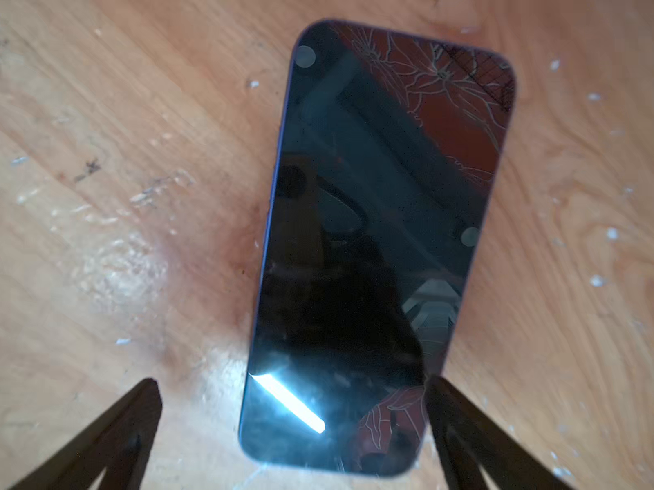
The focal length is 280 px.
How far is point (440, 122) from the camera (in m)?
0.092
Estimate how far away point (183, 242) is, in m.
0.097
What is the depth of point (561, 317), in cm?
10.5
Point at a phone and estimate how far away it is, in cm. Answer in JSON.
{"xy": [398, 111], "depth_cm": 9.1}
